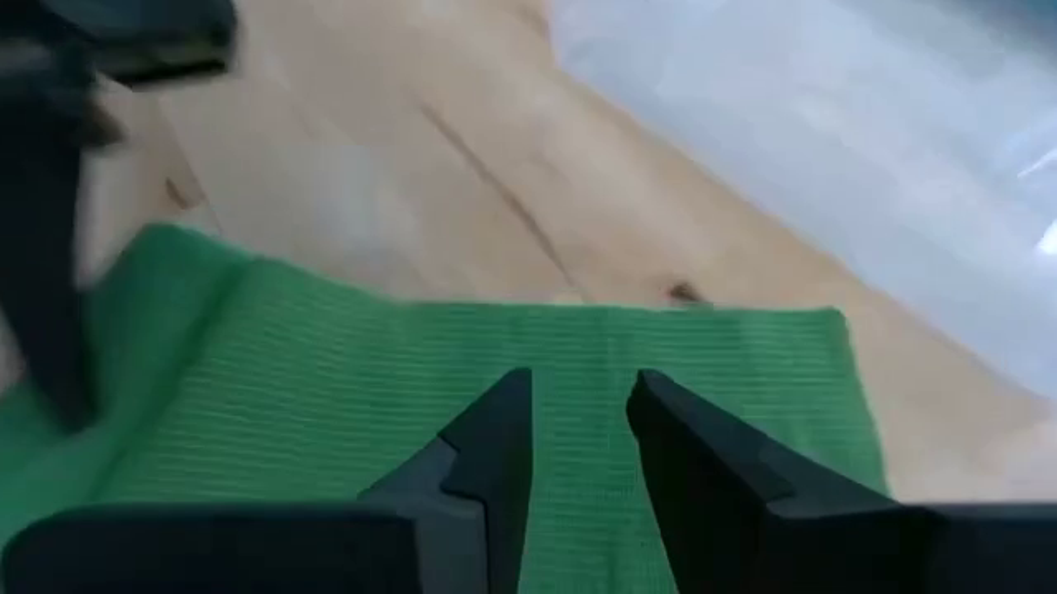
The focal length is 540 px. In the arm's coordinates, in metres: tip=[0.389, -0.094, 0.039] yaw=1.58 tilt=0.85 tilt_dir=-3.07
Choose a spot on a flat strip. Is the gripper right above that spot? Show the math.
Flat strip: at (578, 355)
Where the gripper would land: (588, 438)
Offset right in the picture ≈ -0.002 m
Offset up in the picture ≈ 0.024 m
Picture right, in the arm's axes = (cos(yaw), sin(yaw)) = (cos(1.58), sin(1.58)) = (-0.009, 1.000)
Picture up, in the arm's axes = (-sin(yaw), cos(yaw)) = (-1.000, -0.009)
Move = offset right × picture right + offset up × picture up = -0.002 × (-0.009, 1.000) + 0.024 × (-1.000, -0.009) = (-0.024, -0.002) m
Target = tip + move = (0.389, -0.094) + (-0.024, -0.002) = (0.365, -0.096) m
Distance to move = √((-0.024)² + (-0.002)²) = 0.024 m
Lined up (within 0.02 m)? 0.024 ≥ 0.02, so no
